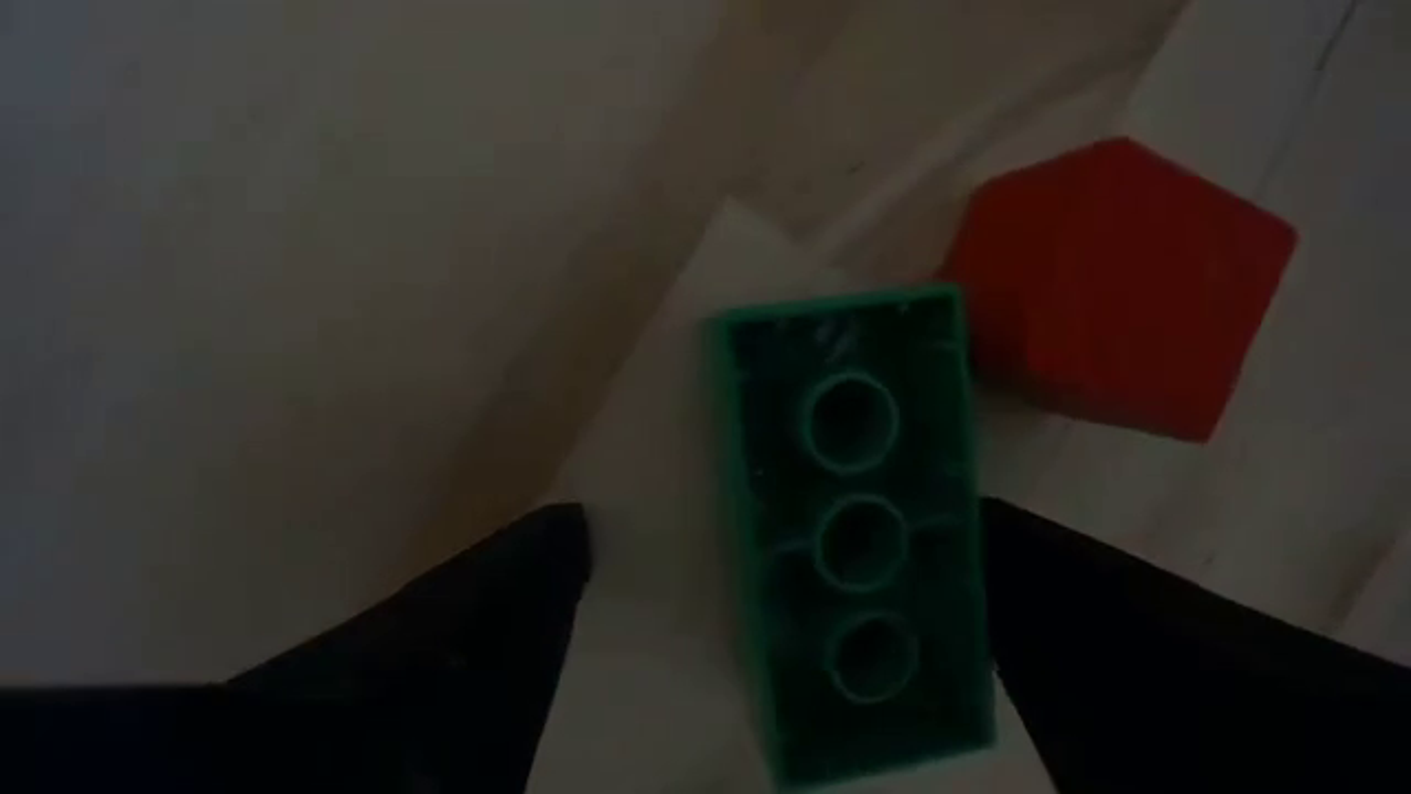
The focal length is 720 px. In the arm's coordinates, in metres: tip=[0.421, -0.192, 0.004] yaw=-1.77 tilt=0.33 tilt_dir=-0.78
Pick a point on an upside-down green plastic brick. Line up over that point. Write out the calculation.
Upside-down green plastic brick: pixel (854, 541)
Going straight down, the gripper lands at: (776, 527)
Error right in the picture ≈ 0.005 m
Error up in the picture ≈ 0.003 m
Picture right, in the arm's axes = (cos(yaw), sin(yaw)) = (cos(-1.77), sin(-1.77)) = (-0.198, -0.980)
Picture up, in the arm's axes = (-sin(yaw), cos(yaw)) = (0.980, -0.198)
Move = error right · picture right + error up · picture up = 0.005 · (-0.198, -0.980) + 0.003 · (0.980, -0.198) = (0.002, -0.005) m
Goal = tip + move = (0.421, -0.192) + (0.002, -0.005) = (0.423, -0.197) m
Length of the move = √(0.002² + (-0.005)²) = 0.005 m
Already lined up (within 0.02 m)? 0.005 < 0.02, so yes
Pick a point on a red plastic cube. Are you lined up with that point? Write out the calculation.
Red plastic cube: pixel (1121, 281)
Going straight down, the gripper lands at: (776, 527)
Error right in the picture ≈ 0.033 m
Error up in the picture ≈ 0.035 m
Picture right, in the arm's axes = (cos(yaw), sin(yaw)) = (cos(-1.77), sin(-1.77)) = (-0.198, -0.980)
Picture up, in the arm's axes = (-sin(yaw), cos(yaw)) = (0.980, -0.198)
Move = error right · picture right + error up · picture up = 0.033 · (-0.198, -0.980) + 0.035 · (0.980, -0.198) = (0.028, -0.039) m
Goal = tip + move = (0.421, -0.192) + (0.028, -0.039) = (0.449, -0.231) m
Length of the move = √(0.028² + (-0.039)²) = 0.048 m
Lined up (within 0.02 m)? 0.048 ≥ 0.02, so no
